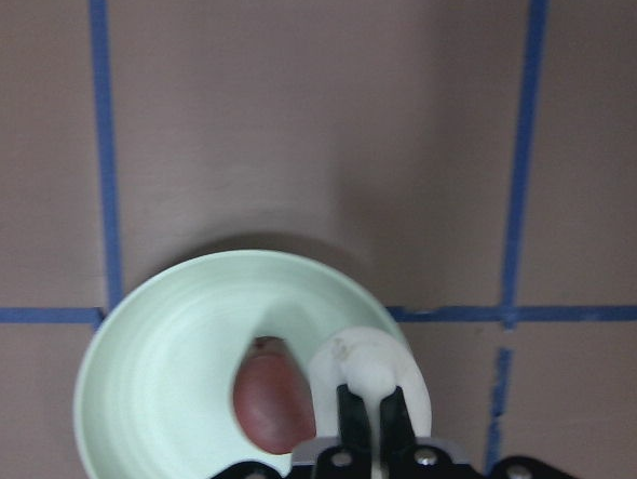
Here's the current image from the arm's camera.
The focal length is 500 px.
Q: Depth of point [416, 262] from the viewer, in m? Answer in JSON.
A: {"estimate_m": 0.301}
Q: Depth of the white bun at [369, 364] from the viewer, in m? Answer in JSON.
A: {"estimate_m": 0.155}
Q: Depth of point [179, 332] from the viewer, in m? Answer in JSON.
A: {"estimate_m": 0.307}
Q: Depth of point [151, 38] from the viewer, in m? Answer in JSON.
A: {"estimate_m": 0.281}
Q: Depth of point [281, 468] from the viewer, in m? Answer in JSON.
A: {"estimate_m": 0.322}
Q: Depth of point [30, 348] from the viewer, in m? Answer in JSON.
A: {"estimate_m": 0.318}
